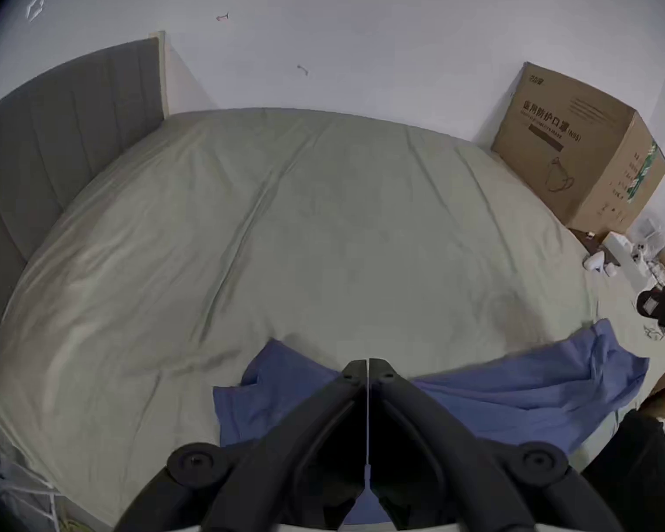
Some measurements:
[request] distance from camera to the spot at pixel (389, 163) (cm)? Roughly is fine. Write numbers in words.
[reply] fifty-nine centimetres
[request] Verify: the spot at pixel (485, 407) has smaller depth from the camera than the spot at pixel (175, 130). True or false?
[reply] true
[request] Which is further into the scene, the spot at pixel (577, 265) or the spot at pixel (403, 321)?
[reply] the spot at pixel (577, 265)
[request] How far away from the viewer does the spot at pixel (460, 384) sit (cm)? Roughly is fine. Write numbers in words.
[reply] twenty-four centimetres
